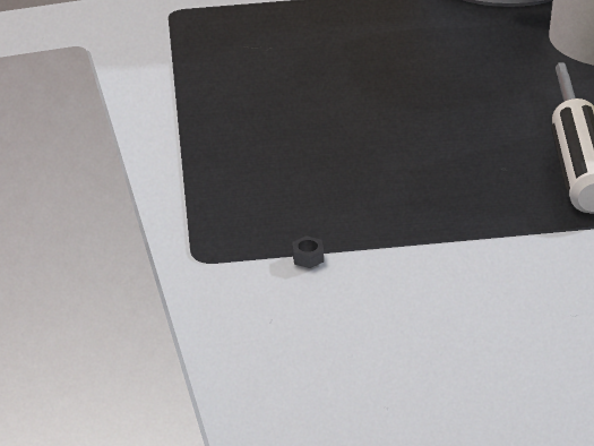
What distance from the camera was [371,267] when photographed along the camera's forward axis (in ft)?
1.708

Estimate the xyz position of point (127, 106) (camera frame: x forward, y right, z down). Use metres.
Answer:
(0.636, -0.089, -0.061)

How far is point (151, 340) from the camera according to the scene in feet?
1.530

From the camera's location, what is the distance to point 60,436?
1.394 feet

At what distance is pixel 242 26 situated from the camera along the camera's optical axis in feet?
2.315

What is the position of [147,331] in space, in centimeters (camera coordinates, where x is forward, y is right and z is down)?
(47.1, -5.8, 4.2)

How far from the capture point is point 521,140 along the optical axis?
59.8 centimetres

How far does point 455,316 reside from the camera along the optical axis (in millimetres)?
493

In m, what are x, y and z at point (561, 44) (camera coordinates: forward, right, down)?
(0.669, 0.144, -0.097)

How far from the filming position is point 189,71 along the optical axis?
2.175 ft

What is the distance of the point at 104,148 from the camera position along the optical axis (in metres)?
0.580

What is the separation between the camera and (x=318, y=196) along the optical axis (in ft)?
1.847
